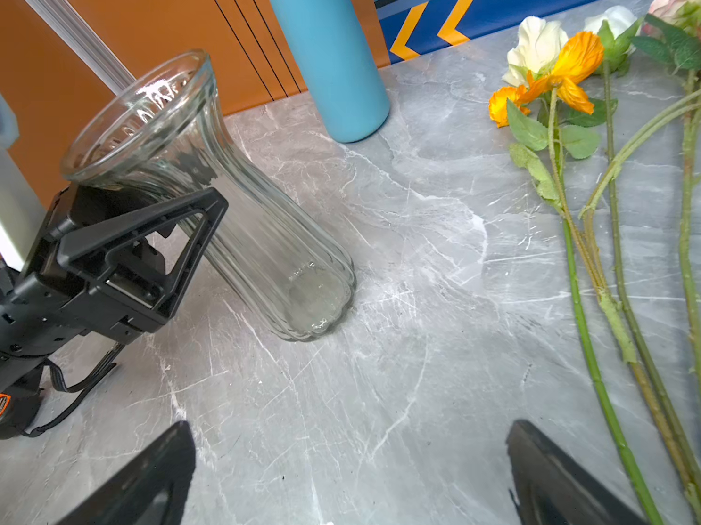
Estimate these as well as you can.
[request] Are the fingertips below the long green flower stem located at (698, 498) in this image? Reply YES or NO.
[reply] NO.
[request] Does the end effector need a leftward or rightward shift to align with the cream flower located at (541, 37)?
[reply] Right.
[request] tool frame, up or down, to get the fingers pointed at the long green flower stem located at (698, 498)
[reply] Down.
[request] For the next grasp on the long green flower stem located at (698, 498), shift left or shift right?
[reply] Right.
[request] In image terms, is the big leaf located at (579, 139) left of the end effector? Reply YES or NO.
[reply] NO.
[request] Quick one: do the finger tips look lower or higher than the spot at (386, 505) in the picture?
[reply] Higher.
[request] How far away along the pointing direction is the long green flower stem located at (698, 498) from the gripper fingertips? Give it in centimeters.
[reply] Roughly 2.8 centimeters.
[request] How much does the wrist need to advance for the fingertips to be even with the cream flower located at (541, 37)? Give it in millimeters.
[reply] Roughly 329 millimeters.
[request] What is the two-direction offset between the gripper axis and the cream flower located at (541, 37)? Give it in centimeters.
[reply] 20.5 centimeters to the right; 12.9 centimeters up.
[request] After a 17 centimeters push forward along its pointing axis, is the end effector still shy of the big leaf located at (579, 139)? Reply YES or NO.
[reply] YES.
